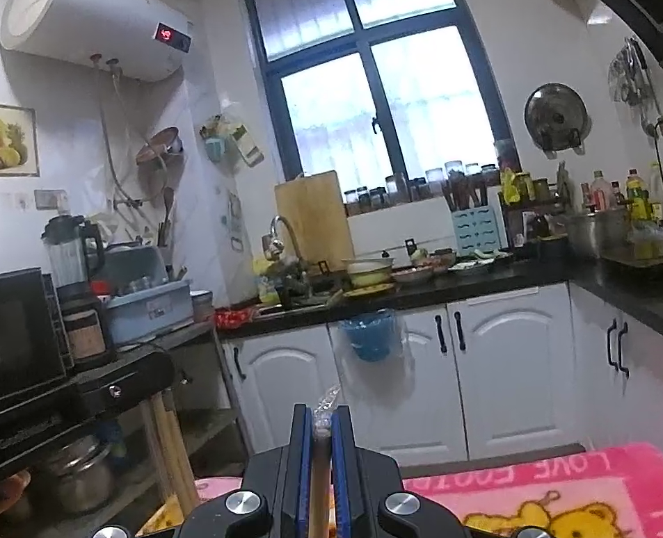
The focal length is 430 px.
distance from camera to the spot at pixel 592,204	4.4 feet
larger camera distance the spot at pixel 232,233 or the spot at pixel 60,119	the spot at pixel 232,233
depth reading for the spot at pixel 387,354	4.4 feet
